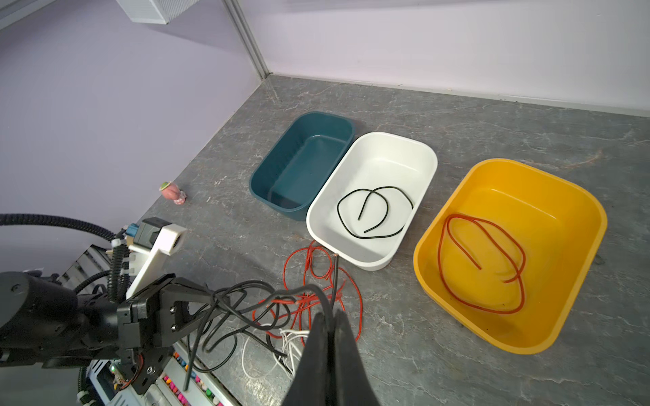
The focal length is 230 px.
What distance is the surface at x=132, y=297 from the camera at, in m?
Approx. 0.264 meters.
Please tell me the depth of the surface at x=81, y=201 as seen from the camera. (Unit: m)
Approx. 0.544 meters.
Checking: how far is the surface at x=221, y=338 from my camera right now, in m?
Approx. 0.392 meters.
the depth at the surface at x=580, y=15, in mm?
Approx. 390 millimeters.
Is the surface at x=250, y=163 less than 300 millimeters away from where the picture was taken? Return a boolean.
False
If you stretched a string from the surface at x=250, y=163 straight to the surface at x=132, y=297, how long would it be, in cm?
Approx. 39.9 centimeters.
